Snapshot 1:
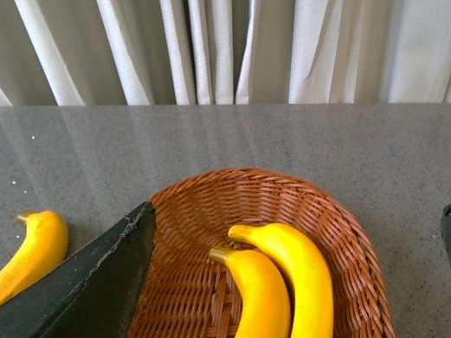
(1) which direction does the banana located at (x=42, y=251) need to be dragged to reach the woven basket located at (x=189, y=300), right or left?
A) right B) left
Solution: A) right
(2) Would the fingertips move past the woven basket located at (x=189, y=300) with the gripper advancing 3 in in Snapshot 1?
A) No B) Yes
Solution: A) No
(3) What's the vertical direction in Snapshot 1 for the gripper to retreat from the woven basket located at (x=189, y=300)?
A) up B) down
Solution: A) up
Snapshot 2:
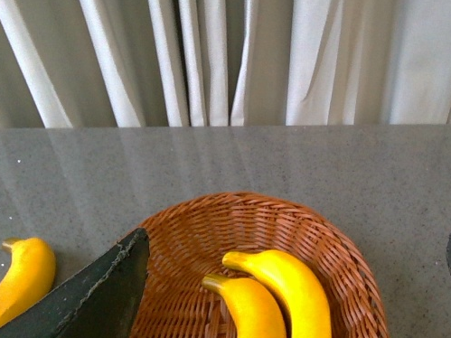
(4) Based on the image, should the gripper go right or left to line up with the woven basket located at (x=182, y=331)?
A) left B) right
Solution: A) left
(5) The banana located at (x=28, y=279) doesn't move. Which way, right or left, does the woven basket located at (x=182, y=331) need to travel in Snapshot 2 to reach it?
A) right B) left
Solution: B) left
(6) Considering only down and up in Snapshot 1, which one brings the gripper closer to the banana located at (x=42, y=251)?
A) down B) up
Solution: A) down
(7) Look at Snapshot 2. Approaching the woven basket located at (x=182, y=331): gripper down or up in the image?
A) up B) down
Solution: B) down
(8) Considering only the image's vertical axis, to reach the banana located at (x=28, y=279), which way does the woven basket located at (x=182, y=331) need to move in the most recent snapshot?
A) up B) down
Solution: A) up
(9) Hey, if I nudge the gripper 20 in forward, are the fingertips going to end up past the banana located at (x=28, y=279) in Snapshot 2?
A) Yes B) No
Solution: A) Yes
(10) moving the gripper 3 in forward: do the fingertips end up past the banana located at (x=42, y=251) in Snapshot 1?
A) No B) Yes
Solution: A) No
